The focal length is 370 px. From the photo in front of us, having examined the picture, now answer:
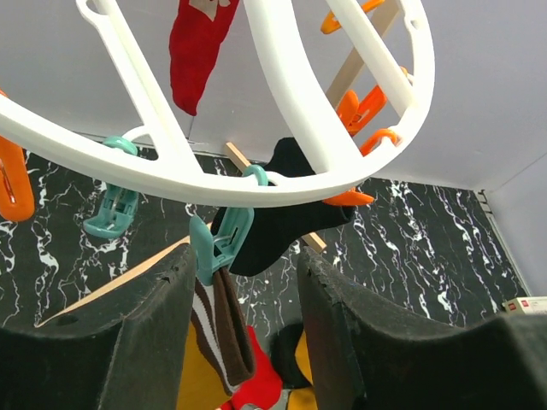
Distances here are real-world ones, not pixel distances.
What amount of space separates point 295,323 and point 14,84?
0.58 meters

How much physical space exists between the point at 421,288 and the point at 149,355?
2.365ft

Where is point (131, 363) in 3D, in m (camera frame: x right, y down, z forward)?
(-0.028, 0.031, 0.069)

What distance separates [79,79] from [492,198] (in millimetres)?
985

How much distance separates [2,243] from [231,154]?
15.88 inches

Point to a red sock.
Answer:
[196, 43]

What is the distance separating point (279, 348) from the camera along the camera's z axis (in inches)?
21.43

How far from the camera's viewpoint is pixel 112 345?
6.0 cm

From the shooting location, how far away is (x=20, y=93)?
0.57m

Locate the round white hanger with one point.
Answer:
[151, 171]

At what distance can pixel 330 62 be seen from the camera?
609 millimetres

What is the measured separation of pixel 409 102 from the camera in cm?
23.0

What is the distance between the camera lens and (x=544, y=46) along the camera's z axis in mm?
642

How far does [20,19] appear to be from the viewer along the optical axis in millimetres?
481

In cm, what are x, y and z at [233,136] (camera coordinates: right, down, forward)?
(-7.8, -13.2, 71.1)

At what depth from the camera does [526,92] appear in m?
0.72

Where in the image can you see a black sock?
[279, 224]

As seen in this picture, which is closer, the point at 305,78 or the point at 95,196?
the point at 305,78

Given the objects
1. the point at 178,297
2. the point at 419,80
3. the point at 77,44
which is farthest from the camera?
the point at 77,44

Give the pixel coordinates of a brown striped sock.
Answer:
[224,329]
